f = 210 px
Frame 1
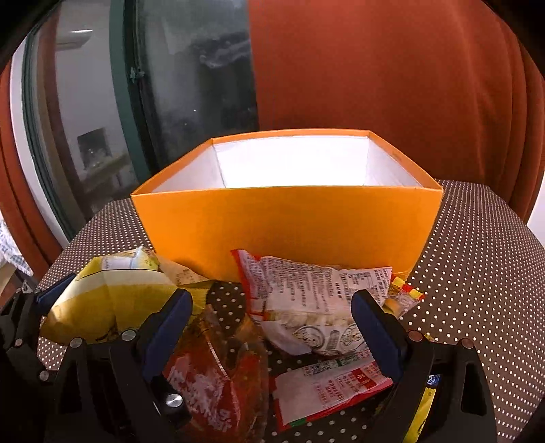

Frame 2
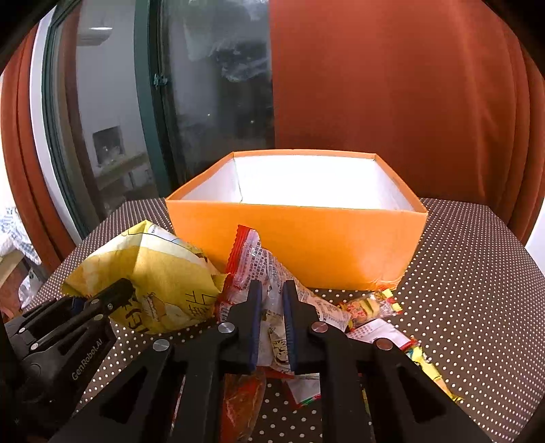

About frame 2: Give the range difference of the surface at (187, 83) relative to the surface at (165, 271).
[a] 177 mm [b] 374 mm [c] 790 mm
[b]
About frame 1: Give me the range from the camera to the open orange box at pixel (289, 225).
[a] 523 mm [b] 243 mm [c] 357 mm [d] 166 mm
[d]
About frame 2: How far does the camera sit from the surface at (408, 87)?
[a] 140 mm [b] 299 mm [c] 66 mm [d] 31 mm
[b]
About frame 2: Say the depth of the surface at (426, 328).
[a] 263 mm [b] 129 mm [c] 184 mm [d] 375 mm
[c]
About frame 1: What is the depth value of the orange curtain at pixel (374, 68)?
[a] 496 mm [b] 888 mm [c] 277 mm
[c]
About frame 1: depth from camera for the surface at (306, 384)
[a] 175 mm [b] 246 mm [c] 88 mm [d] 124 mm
[d]
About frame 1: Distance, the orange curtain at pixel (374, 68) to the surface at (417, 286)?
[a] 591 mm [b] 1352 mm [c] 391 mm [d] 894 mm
[c]
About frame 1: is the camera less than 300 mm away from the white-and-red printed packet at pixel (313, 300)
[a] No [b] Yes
[b]
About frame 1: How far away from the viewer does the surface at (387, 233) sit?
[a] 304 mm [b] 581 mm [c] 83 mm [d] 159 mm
[d]
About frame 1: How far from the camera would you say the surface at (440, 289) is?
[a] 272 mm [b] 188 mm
[b]
